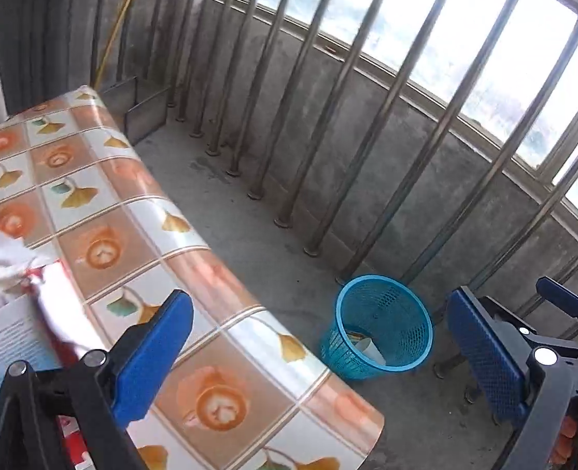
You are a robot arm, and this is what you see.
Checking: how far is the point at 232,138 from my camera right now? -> 120.7 centimeters or so.
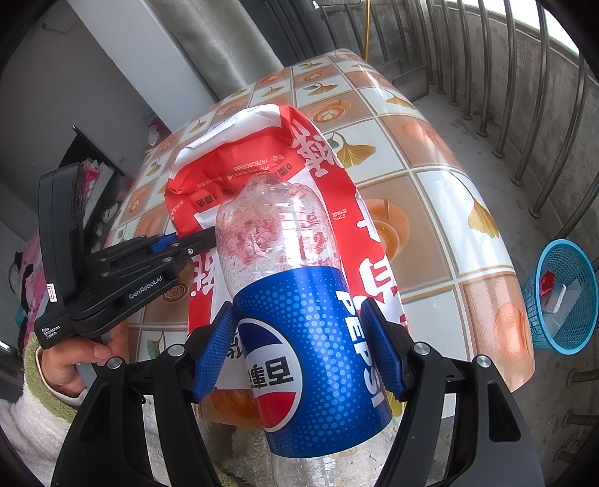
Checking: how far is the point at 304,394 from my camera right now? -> 7.5 centimeters or so.
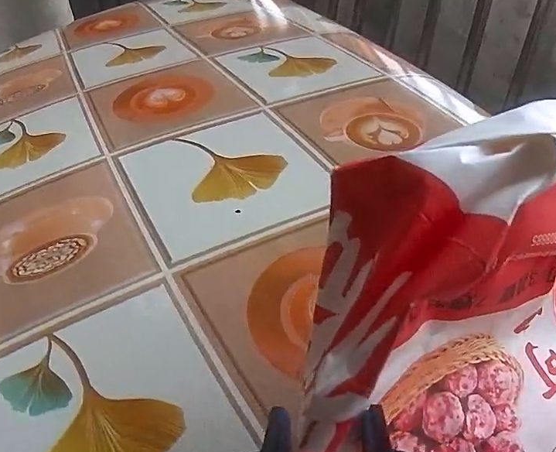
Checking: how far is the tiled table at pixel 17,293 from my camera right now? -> 17.7 centimeters or so.
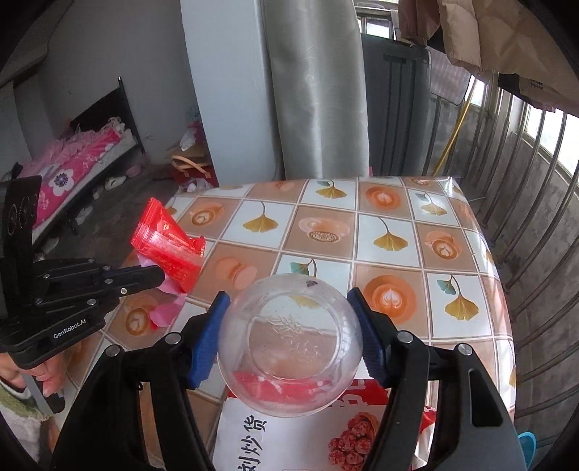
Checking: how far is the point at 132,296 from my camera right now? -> 24.9 centimeters or so.
